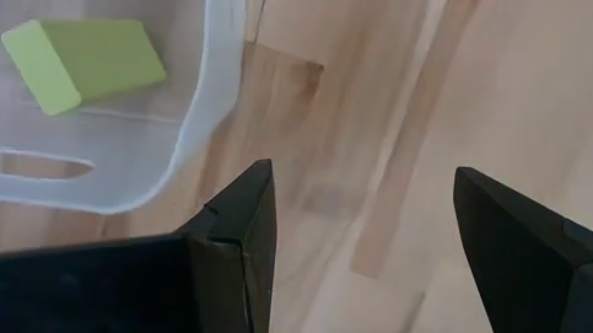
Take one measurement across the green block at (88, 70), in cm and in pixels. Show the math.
Real size ≈ 2.7 cm
Edge pixels: (73, 21), (97, 99)
Size in pixels = √((97 - 73)² + (99 - 21)²) = 82 px
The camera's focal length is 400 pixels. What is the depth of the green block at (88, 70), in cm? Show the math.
Depth = focal length × real size / size in pixels = 400 × 2.7 / 82 = 13.2 cm
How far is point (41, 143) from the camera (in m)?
0.194
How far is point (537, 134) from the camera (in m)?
0.187
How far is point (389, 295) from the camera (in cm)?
20.5
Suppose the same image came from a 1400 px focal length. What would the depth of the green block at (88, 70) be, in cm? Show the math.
Depth = focal length × real size / size in pixels = 1400 × 2.7 / 82 = 46.1 cm
